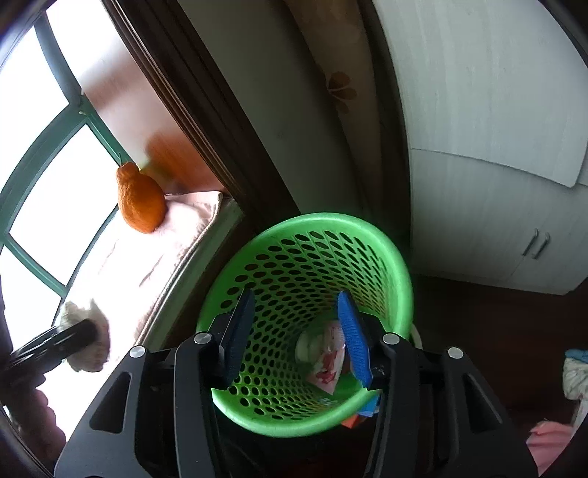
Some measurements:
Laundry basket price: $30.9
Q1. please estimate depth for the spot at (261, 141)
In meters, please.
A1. 0.327 meters

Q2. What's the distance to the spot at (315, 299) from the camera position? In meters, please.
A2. 0.421 meters

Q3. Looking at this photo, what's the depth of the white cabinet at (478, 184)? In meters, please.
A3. 0.318 meters

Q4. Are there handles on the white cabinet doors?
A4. Yes, the white doors have small handles.

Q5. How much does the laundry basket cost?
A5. $30.9

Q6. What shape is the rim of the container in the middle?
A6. Round, like a circle.

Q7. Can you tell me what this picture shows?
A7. A robot gripper's dark fingers are in front of a green plastic basket with a few items inside, with a bright window on the left and white cabinet doors on the right.

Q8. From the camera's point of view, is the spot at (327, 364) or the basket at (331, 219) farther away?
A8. the spot at (327, 364)

